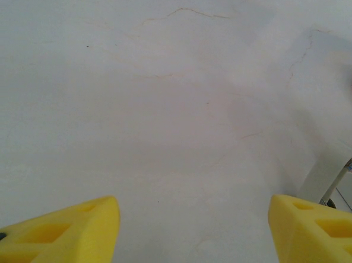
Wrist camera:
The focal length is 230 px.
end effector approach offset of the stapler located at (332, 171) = 0.06 meters.
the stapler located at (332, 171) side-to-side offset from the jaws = Right 0.10 meters.
